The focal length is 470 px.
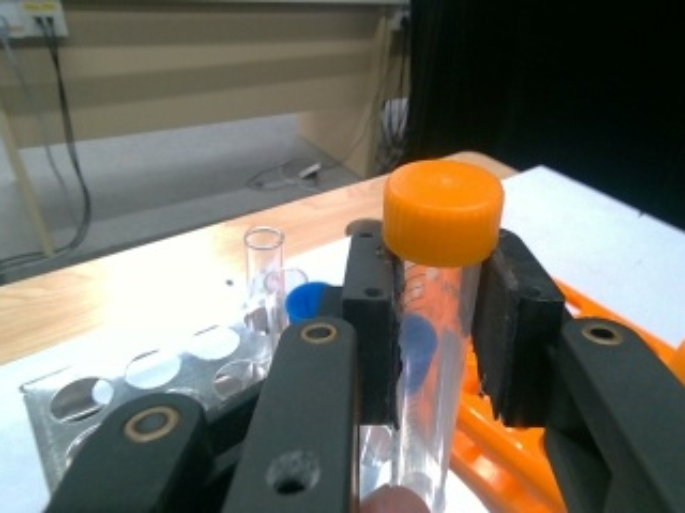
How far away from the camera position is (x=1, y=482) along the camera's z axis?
0.22 meters

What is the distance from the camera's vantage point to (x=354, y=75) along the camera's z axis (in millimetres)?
1668

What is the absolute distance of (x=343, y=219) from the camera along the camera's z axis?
45.1cm

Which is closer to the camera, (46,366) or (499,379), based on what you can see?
(499,379)

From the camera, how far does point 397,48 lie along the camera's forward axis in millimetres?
1641

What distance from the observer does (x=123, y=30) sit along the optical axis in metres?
1.24

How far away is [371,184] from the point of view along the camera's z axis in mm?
510

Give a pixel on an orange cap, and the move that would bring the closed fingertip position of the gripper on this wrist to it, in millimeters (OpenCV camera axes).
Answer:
(444, 212), offset (-3, -9, -35)

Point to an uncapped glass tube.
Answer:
[264, 281]

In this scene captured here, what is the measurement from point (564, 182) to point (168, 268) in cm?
41.4

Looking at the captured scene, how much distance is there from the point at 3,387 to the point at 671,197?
1138mm

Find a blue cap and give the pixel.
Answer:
[307,302]

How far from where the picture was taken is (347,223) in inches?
17.46

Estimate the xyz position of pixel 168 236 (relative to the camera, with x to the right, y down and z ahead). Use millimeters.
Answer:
(-567, -67, 1576)

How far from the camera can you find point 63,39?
1.19 m

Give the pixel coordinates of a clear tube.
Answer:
(433, 375)

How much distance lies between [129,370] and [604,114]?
1.16 metres

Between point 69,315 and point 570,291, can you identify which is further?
point 69,315

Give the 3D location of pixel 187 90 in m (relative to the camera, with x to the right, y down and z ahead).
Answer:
(-0.451, -0.487, 1.402)

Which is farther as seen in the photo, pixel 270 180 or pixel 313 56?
pixel 270 180

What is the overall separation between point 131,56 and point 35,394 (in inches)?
52.44
